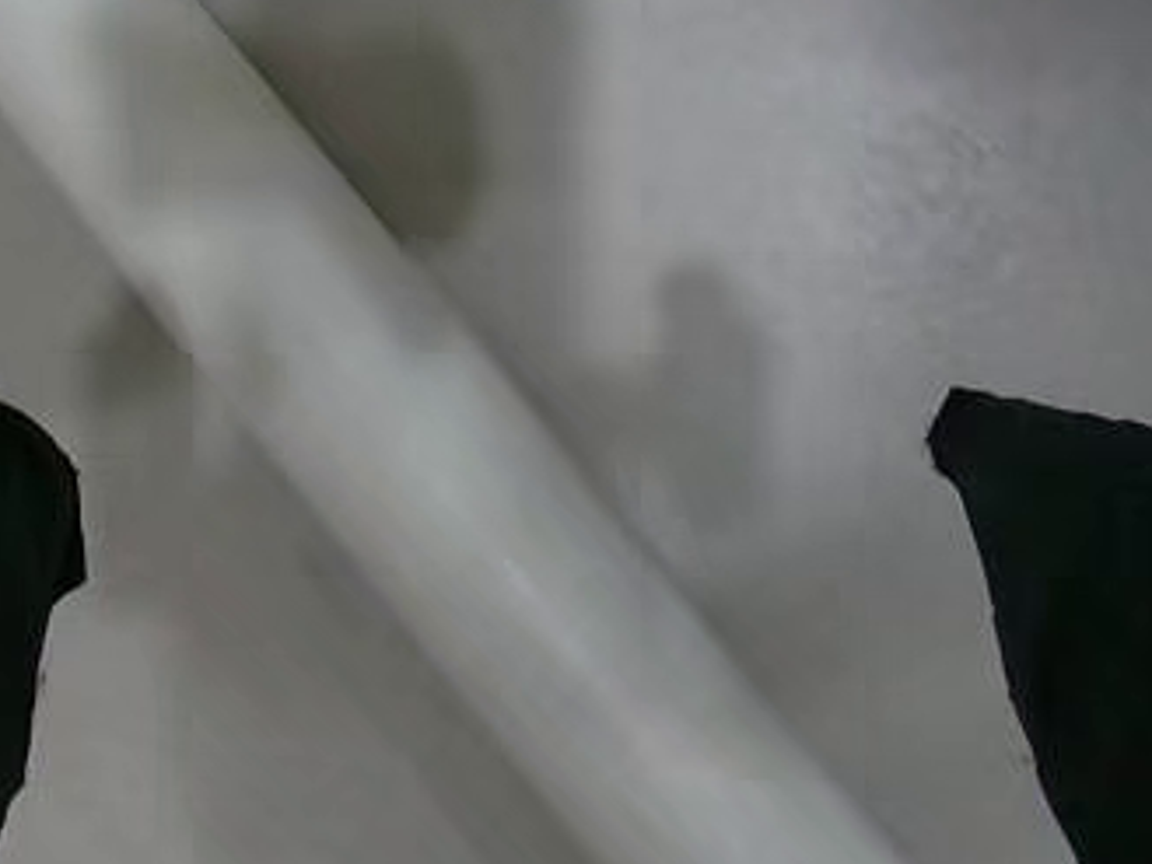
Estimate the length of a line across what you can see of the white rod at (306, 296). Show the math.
Actual span: about 2.6 cm
Edge pixels: (201, 383), (385, 232)
Apparent span = sqrt((385 - 201)^2 + (383 - 232)^2) = 238 px
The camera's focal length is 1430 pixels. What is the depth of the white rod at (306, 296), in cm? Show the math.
Distance from the camera = focal length * actual span / apparent span = 1430 * 2.6 / 238 = 15.6 cm
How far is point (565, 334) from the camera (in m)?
0.172
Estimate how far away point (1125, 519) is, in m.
0.080
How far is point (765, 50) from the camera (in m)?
0.168
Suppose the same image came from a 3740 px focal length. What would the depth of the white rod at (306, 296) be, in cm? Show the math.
Distance from the camera = focal length * actual span / apparent span = 3740 * 2.6 / 238 = 40.9 cm
